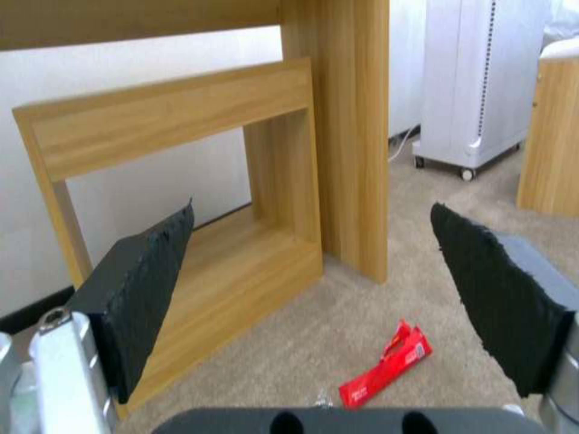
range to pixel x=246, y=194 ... 126.6cm
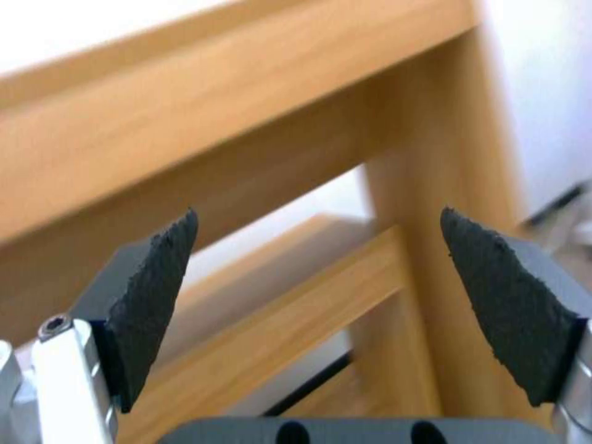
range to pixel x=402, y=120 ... 50.7cm
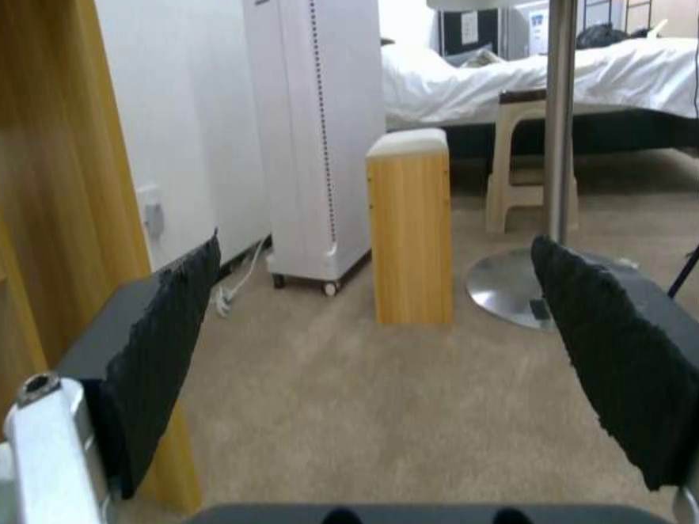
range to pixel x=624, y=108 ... 179.7cm
